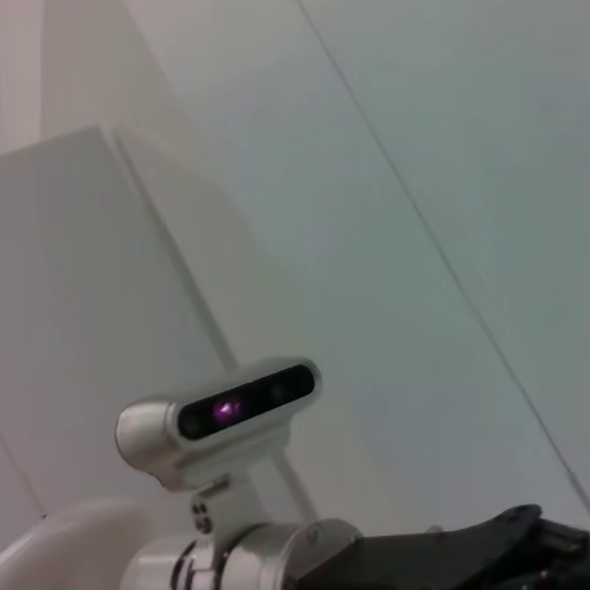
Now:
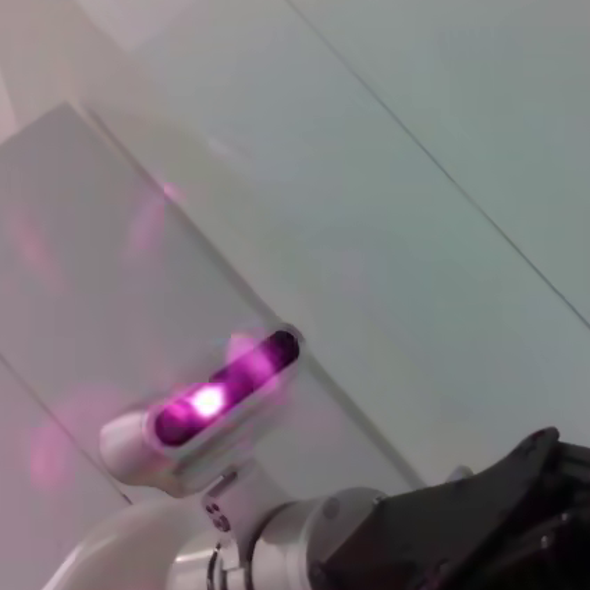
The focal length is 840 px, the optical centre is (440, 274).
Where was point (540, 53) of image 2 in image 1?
[570, 185]
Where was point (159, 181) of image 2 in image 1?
[165, 221]
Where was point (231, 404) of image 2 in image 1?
[245, 417]
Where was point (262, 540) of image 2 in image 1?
[240, 548]
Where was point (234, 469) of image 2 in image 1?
[227, 478]
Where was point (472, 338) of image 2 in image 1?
[435, 437]
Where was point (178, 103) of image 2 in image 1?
[211, 153]
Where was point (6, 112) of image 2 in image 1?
[31, 122]
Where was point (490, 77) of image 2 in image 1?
[518, 196]
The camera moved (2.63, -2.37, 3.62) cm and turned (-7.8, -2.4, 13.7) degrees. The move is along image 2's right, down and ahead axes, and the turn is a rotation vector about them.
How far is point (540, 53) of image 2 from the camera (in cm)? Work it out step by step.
Match in image 1: (570, 185)
Lens distortion: small
With the camera's turn undone = (570, 185) rotated by (7.8, 2.4, -13.7) degrees = (570, 33)
Disparity in x = 570 - 540 = 30 px
Pixels from centre = 570 - 440 = 130 px
Depth = (focal length * move right - pixels from centre * move ahead) / disparity = (840 * 2.63 - 130 * 3.62) / 30 = (2209.2 - 470.6) / 30 = 1738.6 / 30 = 58.0 cm
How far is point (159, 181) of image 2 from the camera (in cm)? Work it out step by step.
Match in image 1: (165, 221)
Lens distortion: small
With the camera's turn undone = (165, 221) rotated by (7.8, 2.4, -13.7) degrees = (182, 170)
Disparity in x = 182 - 159 = 23 px
Pixels from centre = 182 - 440 = -258 px
Depth = (focal length * move right - pixels from centre * move ahead) / disparity = (840 * 2.63 - (-258) * 3.62) / 23 = (2209.2 - (-933.96)) / 23 = 3143.16 / 23 = 136.7 cm
